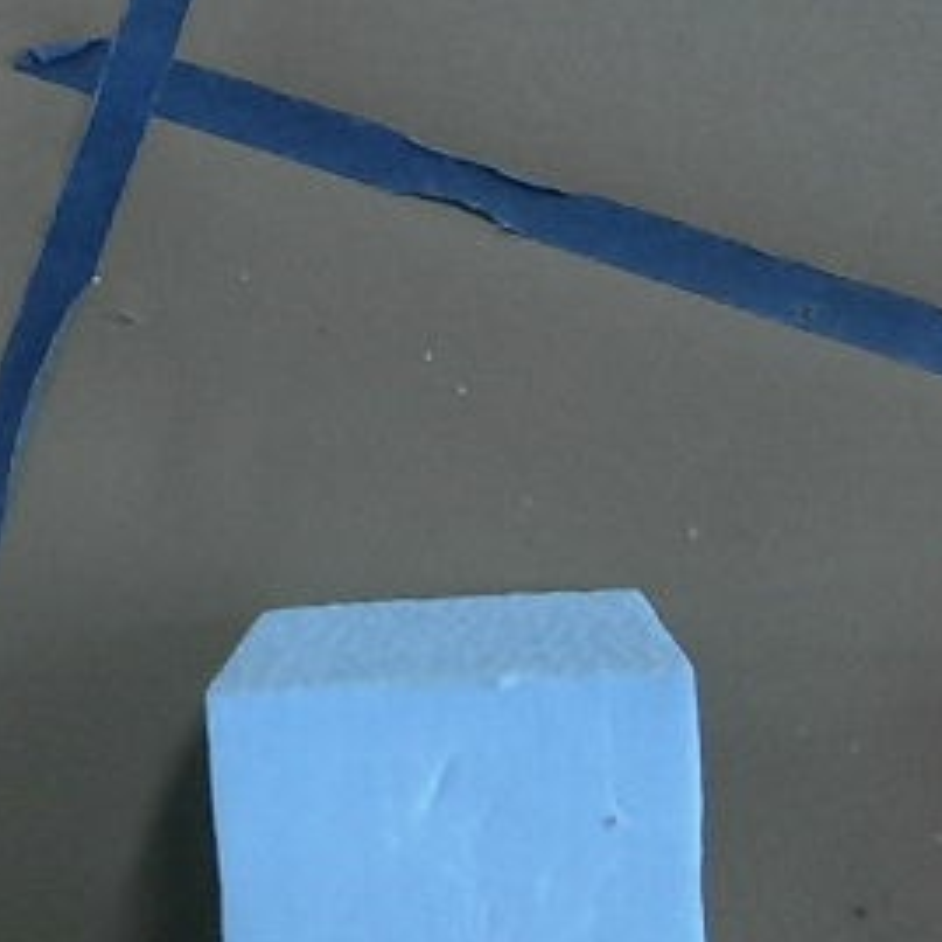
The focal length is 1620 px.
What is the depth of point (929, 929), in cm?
24.4
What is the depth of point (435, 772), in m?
0.19
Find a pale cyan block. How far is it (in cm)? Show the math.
Location: (453, 775)
Endpoints: (221, 858), (697, 837)
Span in pixels = √((697 - 221)² + (858 - 837)²) = 476 px
True span ≈ 5.6 cm
Depth = focal length · true span / span in pixels = 1620 · 5.6 / 476 = 19.1 cm
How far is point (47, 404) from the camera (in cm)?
25.5
